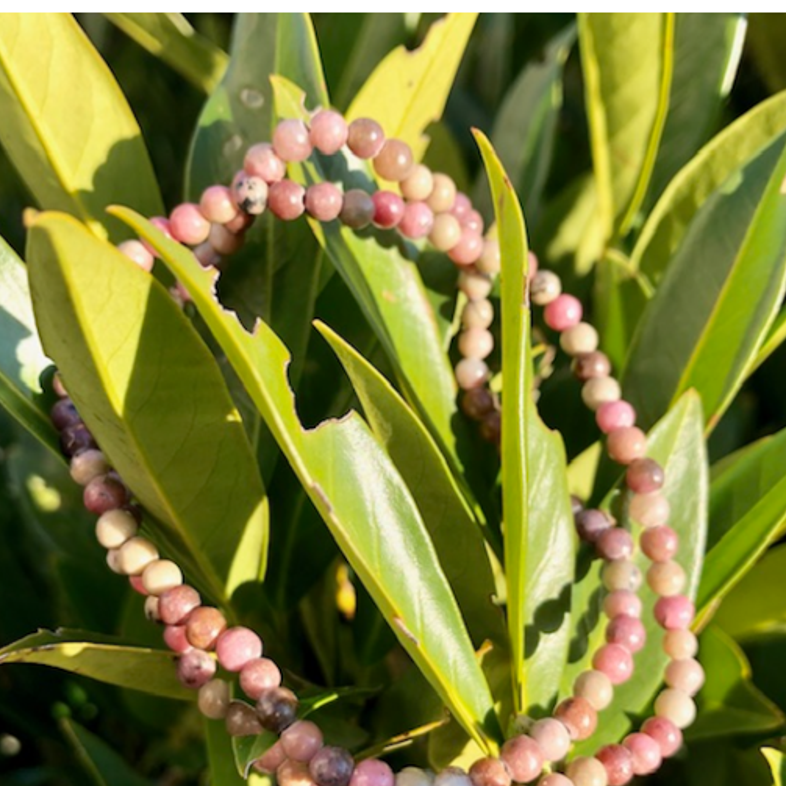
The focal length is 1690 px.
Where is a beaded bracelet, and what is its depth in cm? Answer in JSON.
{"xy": [608, 541], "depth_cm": 17.7}
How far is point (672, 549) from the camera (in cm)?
17.6
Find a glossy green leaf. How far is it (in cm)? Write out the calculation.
Pixel: (527, 480)
Edge pixels: (480, 133), (546, 700)
Size in the image = √((546 − 480)² + (700 − 133)²) = 571 px
Physical size ≈ 5.5 cm
Distance from the camera = focal length × physical size / size in the image = 1690 × 5.5 / 571 = 16.3 cm
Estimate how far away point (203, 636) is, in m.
0.166
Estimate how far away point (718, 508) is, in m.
0.186
